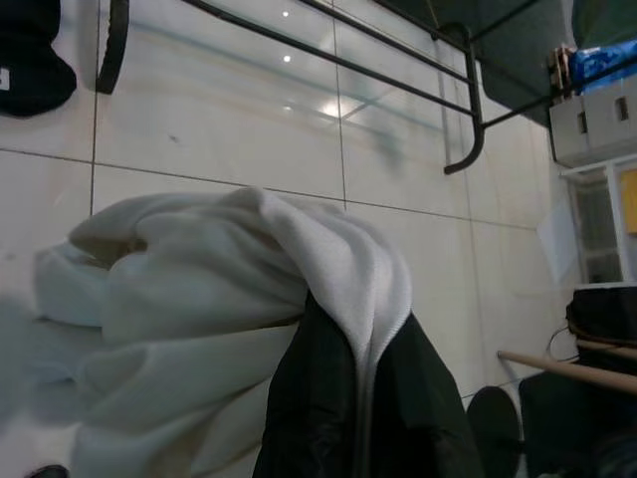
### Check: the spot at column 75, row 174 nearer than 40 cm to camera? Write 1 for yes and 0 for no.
0

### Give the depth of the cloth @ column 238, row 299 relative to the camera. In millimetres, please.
108 mm

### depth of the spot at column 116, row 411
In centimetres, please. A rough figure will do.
11 cm

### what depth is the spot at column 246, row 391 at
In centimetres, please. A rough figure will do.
10 cm

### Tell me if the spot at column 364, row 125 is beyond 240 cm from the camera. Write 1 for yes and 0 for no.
0

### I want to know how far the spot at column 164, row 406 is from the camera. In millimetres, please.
101 mm

